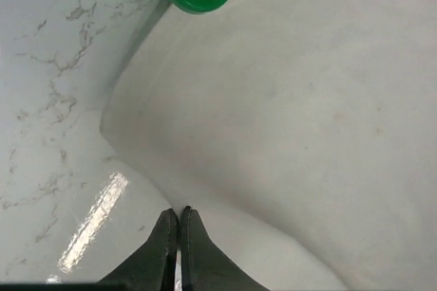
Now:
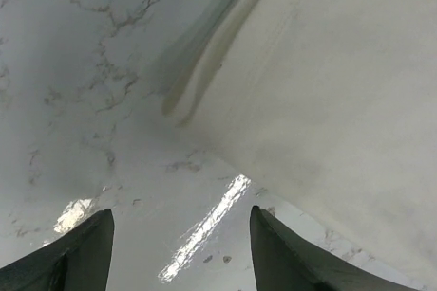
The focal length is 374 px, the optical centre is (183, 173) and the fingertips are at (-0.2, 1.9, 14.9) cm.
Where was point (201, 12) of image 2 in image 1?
[114, 59]
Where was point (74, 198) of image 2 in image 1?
[39, 182]
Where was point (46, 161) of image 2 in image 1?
[20, 156]
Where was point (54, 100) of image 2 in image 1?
[23, 117]
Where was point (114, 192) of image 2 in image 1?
[67, 178]
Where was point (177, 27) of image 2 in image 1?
[100, 68]
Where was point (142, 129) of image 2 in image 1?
[82, 134]
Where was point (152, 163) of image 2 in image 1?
[93, 156]
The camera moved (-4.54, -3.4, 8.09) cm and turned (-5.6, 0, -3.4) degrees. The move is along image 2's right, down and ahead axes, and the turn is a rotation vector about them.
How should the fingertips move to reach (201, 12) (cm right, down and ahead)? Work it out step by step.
In image 1: (114, 59)
Lens distortion: small
With the camera's turn undone = (114, 59) rotated by (5.6, 0, 3.4) degrees = (120, 14)
Disparity in x = 120 - 201 = -81 px
Pixels from centre = 120 - 183 = -63 px
Depth = (focal length * move right - pixels from centre * move ahead) / disparity = (374 * (-4.54) - (-63) * 8.09) / (-81) = (-1697.96 - (-509.67)) / (-81) = -1188.29 / (-81) = 14.7 cm
Right of the camera = (x - centre x) * depth / focal length = (201 - 183) * 14.7 / 374 = 0.7 cm
Down from the camera = (y - centre y) * depth / focal length = (12 - 173) * 14.7 / 374 = -6.3 cm
From the fingertips = (right, down, depth) - fingertips = (0.7, -6.3, 14.7) - (-0.2, 1.9, 14.9) = (0.9, -8.2, -0.2) cm
Between the fingers? no
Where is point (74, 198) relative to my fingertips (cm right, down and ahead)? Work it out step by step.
In image 1: (39, 182)
Lens distortion: small
With the camera's turn undone = (39, 182) rotated by (5.6, 0, 3.4) degrees = (39, 137)
Disparity in y = 137 - 198 = -61 px
Pixels from centre = 137 - 173 = -36 px
Depth = (focal length * move down - pixels from centre * move ahead) / disparity = (374 * (-3.4) - (-36) * 8.09) / (-61) = (-1271.6 - (-291.24)) / (-61) = -980.36 / (-61) = 16.1 cm
Right of the camera = (x - centre x) * depth / focal length = (74 - 183) * 16.1 / 374 = -4.7 cm
Down from the camera = (y - centre y) * depth / focal length = (198 - 173) * 16.1 / 374 = 1.1 cm
From the fingertips = (right, down, depth) - fingertips = (-4.7, 1.1, 16.1) - (-0.2, 1.9, 14.9) = (-4.5, -0.8, 1.2) cm
Between the fingers? maybe
